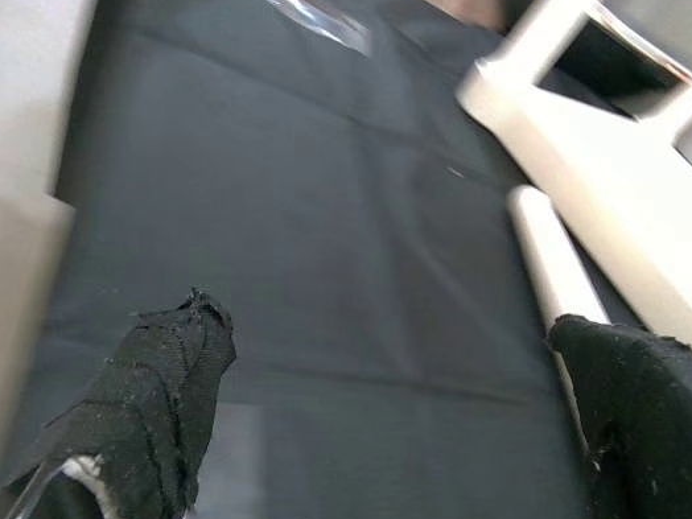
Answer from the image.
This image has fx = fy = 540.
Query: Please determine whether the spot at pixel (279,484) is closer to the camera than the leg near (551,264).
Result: yep
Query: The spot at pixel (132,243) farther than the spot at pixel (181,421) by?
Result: About 13.8 cm.
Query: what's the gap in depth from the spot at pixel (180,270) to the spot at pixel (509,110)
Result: Around 24.7 cm deeper.
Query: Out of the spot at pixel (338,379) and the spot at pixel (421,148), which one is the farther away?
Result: The spot at pixel (421,148), I'd say.
